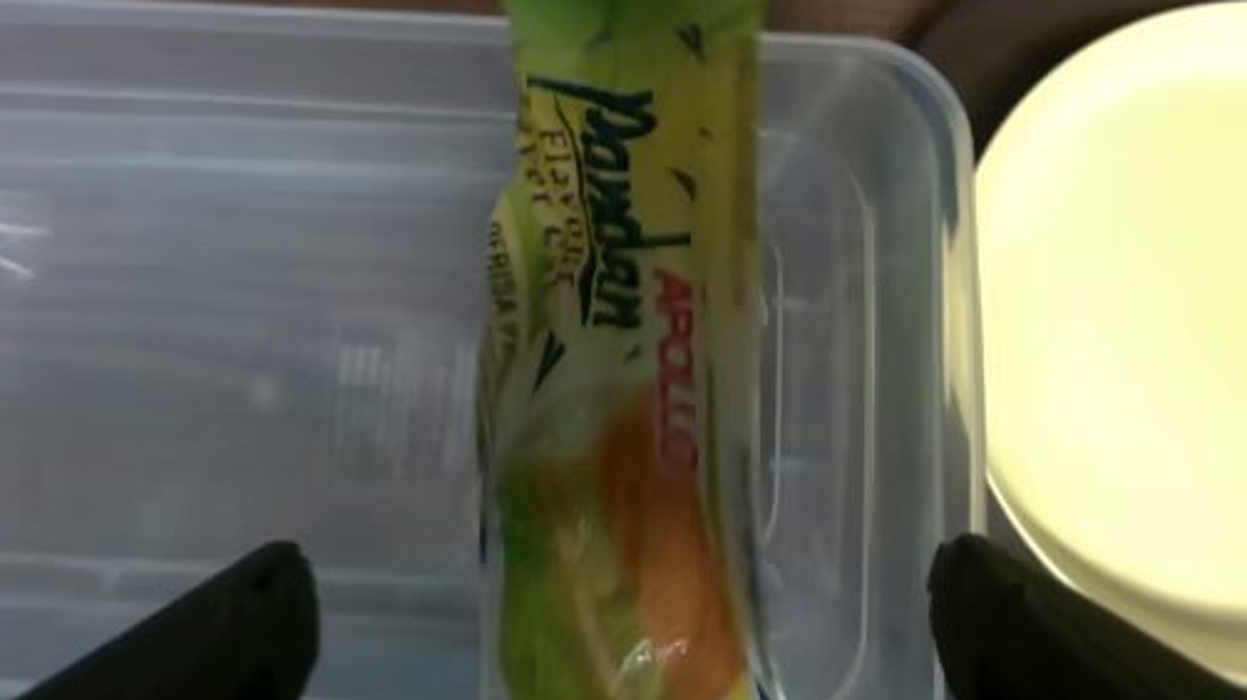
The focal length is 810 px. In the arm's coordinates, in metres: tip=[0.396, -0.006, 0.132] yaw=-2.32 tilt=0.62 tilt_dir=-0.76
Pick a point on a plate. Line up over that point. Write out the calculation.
Plate: at (1193, 170)
Where the gripper would land: (608, 494)
Gap right in the picture ≈ 0.172 m
Gap up in the picture ≈ 0.096 m
Picture right, in the arm's axes = (cos(yaw), sin(yaw)) = (cos(-2.32), sin(-2.32)) = (-0.681, -0.732)
Picture up, in the arm's axes = (-sin(yaw), cos(yaw)) = (0.732, -0.681)
Move = gap right × picture right + gap up × picture up = 0.172 × (-0.681, -0.732) + 0.096 × (0.732, -0.681) = (-0.047, -0.191) m
Target = tip + move = (0.396, -0.006) + (-0.047, -0.191) = (0.349, -0.197) m
Length of the move = √((-0.047)² + (-0.191)²) = 0.197 m
Already lined up (within 0.02 m)? 0.197 ≥ 0.02, so no
